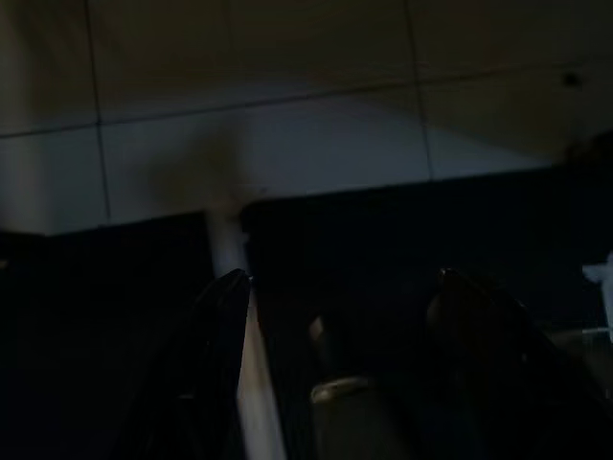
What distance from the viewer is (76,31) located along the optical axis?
681 millimetres

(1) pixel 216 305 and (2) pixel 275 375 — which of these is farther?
(2) pixel 275 375

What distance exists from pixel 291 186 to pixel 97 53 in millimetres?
421

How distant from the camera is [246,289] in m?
0.110

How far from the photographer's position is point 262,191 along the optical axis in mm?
653

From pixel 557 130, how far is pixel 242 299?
34.66 inches

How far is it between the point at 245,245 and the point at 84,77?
41.3 centimetres

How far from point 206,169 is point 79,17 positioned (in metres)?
0.368

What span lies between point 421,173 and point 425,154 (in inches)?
1.51

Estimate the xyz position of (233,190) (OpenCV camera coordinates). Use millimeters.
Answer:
(-130, -63, 651)

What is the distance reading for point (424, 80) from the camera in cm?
72.2

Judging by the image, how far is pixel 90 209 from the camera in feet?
2.103

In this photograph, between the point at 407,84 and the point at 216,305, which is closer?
the point at 216,305

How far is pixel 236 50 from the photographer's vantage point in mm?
685

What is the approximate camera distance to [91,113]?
0.660 metres

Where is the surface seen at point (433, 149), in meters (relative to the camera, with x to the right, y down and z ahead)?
(0.222, -0.139, 0.692)

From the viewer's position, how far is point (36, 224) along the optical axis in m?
0.634

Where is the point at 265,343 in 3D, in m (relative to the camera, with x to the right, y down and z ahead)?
(-0.073, 0.190, 0.628)

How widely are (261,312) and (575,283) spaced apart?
0.544 m

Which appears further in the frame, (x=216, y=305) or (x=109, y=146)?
(x=109, y=146)

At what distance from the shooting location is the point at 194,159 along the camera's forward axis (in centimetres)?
65.5
